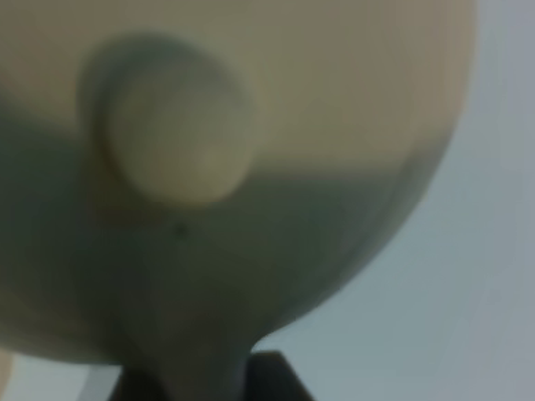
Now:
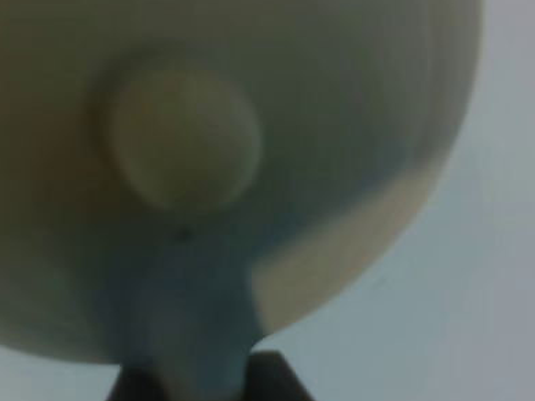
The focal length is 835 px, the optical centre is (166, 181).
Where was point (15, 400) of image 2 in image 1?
hidden
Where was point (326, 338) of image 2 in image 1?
out of view
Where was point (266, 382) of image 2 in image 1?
on the gripper
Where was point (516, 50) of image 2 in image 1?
out of view
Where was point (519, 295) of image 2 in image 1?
out of view
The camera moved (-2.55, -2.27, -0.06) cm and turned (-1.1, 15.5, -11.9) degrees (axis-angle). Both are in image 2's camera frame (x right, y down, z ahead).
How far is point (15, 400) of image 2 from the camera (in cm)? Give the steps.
In image 1: hidden, so can't triangulate
Depth ≈ 56.4 cm
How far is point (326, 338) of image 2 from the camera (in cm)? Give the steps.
In image 1: out of view, so can't triangulate
Depth ≈ 50.0 cm
